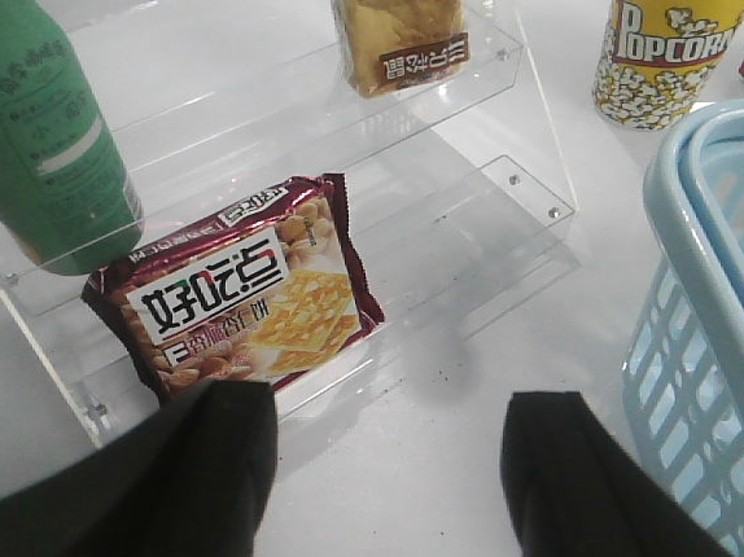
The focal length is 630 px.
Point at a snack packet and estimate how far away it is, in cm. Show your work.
Pixel: (399, 44)
Endpoints: (341, 50), (465, 29)
Size in the image = √((465 - 341)² + (50 - 29)²) = 126 px
Physical size ≈ 8.0 cm
Distance = focal length × physical size / size in the image = 630 × 8.0 / 126 = 40.0 cm
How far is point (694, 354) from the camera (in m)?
0.31
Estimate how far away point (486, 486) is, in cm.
37.9
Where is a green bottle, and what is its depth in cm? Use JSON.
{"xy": [56, 181], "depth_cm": 29.2}
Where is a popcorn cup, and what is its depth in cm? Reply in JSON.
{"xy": [664, 45], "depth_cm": 50.1}
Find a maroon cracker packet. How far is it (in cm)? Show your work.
Pixel: (252, 292)
Endpoints: (130, 354), (353, 249)
Size in the image = √((353 - 130)² + (354 - 249)²) = 246 px
Physical size ≈ 13.4 cm
Distance = focal length × physical size / size in the image = 630 × 13.4 / 246 = 34.3 cm
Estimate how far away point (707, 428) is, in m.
0.30
